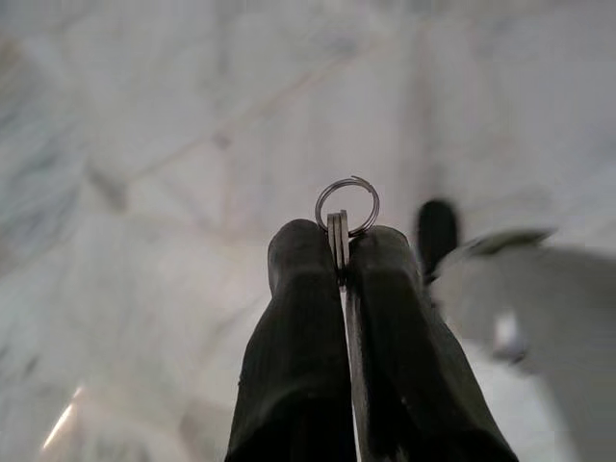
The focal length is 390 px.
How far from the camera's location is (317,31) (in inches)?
25.64

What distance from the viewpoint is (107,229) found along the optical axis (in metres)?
0.82

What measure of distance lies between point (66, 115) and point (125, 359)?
0.55 meters

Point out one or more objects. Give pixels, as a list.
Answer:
- keys [346,215]

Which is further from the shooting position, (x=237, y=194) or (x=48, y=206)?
(x=48, y=206)

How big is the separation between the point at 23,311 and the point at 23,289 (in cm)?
5.1

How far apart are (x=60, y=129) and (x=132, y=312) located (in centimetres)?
44.1

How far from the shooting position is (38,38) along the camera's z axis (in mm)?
863

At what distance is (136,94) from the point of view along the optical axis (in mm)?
821

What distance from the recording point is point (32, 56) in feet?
2.84

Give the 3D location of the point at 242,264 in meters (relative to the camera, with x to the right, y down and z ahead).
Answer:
(-0.124, 0.061, 0.712)

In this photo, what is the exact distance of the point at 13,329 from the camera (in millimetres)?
879

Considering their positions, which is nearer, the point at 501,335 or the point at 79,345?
the point at 501,335

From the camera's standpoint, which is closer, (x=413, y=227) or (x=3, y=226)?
(x=413, y=227)

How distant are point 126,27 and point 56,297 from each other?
1.998ft

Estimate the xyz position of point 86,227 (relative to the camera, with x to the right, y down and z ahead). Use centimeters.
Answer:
(-48.5, -0.7, 83.7)

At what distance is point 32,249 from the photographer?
2.838 feet

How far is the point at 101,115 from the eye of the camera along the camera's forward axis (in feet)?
2.76
